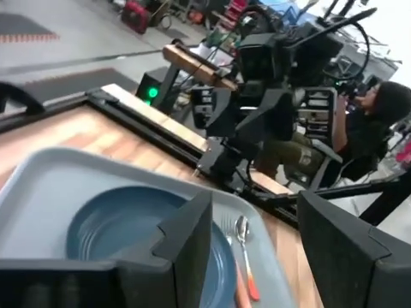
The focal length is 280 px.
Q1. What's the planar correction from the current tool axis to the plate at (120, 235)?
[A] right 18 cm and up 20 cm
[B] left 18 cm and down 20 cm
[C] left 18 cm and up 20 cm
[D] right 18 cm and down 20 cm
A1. B

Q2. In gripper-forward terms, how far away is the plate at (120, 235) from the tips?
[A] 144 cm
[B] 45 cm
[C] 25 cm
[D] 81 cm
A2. C

